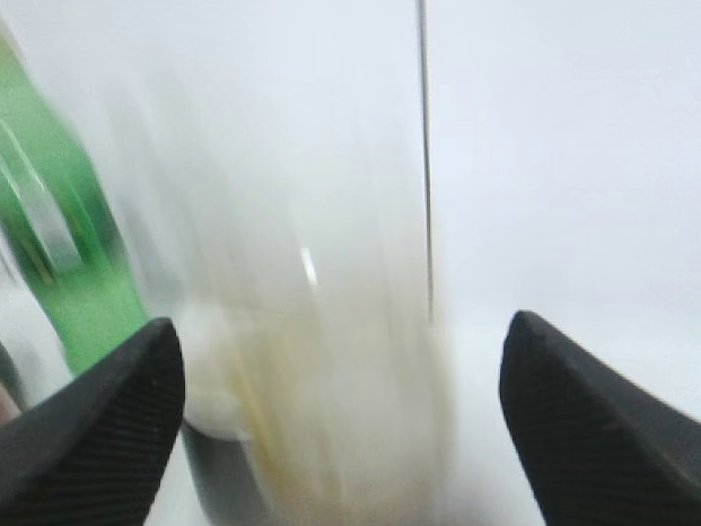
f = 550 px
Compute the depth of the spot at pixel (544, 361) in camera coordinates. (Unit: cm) The depth is 9.9 cm.
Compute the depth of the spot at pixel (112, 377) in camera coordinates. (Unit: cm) Approximately 9.3 cm.
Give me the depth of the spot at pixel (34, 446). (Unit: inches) Roughly 3.0 in.
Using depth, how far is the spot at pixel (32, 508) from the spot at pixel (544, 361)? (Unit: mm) Best guess: 79 mm.
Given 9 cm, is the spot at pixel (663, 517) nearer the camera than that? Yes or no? yes
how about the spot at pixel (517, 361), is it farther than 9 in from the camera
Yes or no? no
